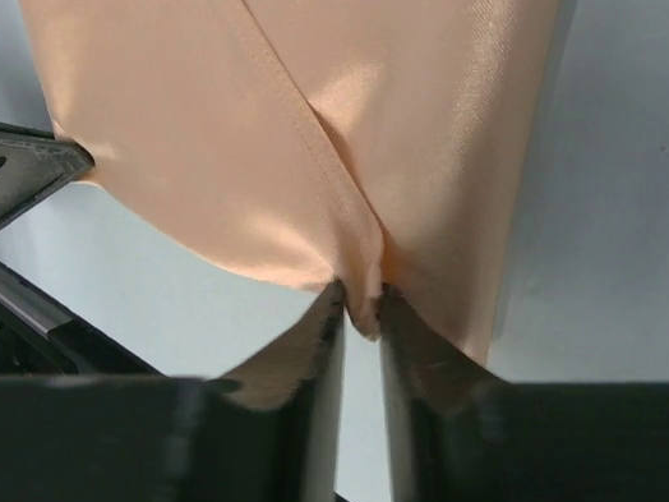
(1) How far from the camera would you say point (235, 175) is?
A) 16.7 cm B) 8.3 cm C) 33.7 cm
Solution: A)
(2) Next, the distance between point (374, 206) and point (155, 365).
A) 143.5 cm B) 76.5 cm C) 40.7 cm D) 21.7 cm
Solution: D)
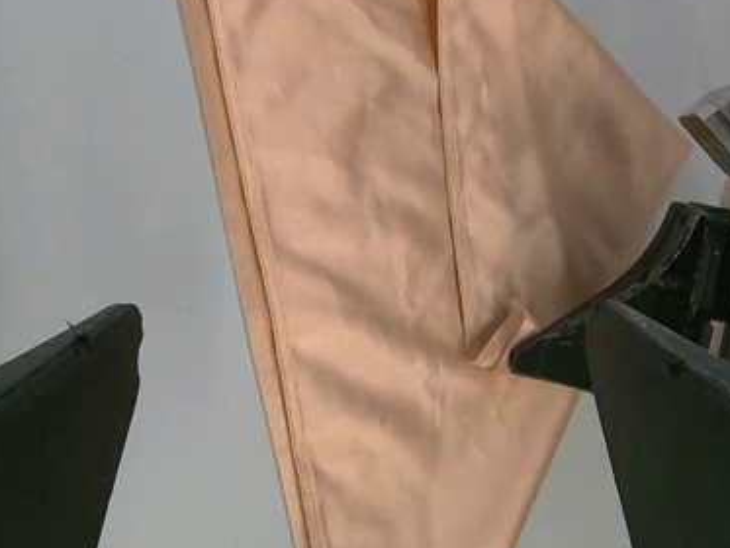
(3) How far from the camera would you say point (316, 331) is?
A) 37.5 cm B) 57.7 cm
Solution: A)
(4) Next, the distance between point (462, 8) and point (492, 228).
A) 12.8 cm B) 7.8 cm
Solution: A)
